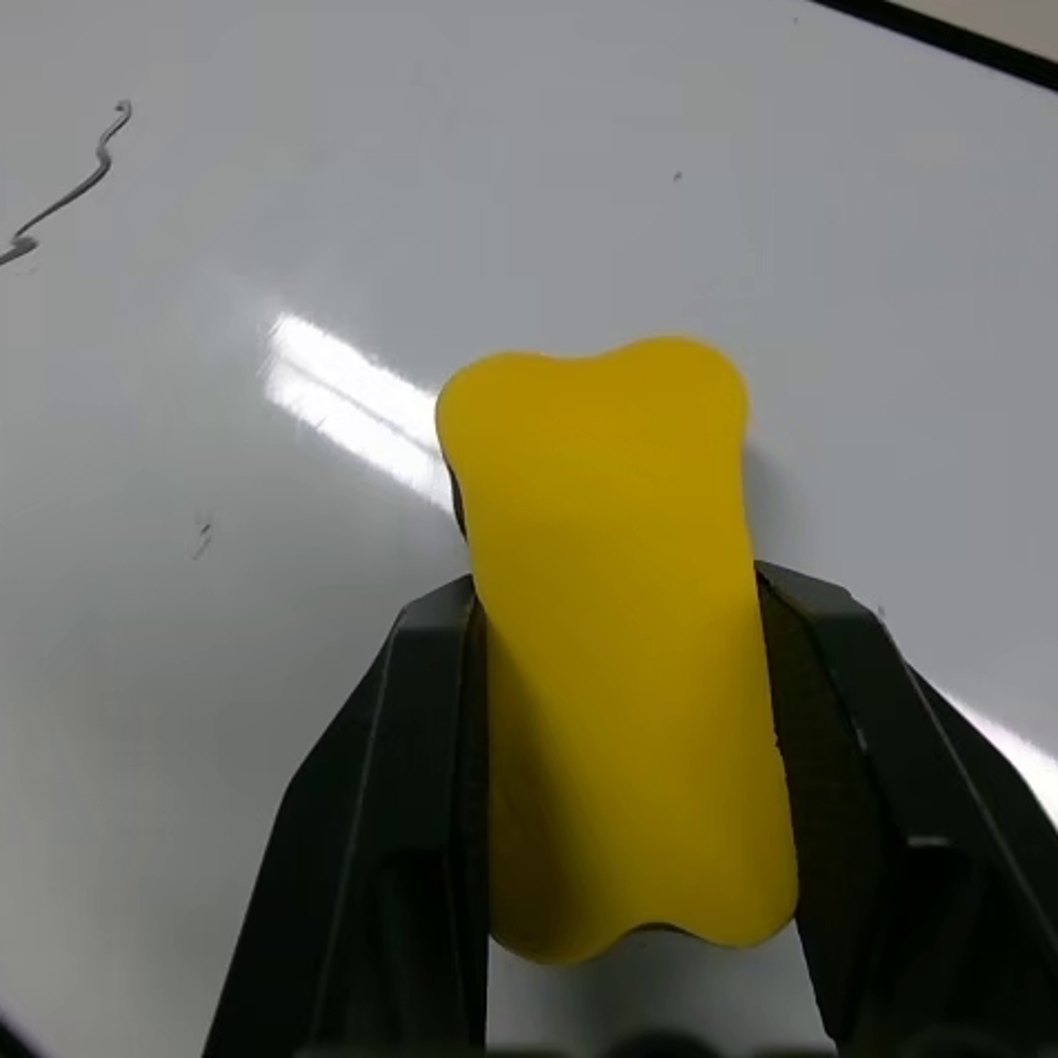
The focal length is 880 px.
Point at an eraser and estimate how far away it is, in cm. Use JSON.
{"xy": [619, 639], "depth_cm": 8.8}
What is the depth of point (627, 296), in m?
0.138
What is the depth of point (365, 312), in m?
0.144
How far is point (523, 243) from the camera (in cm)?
14.3
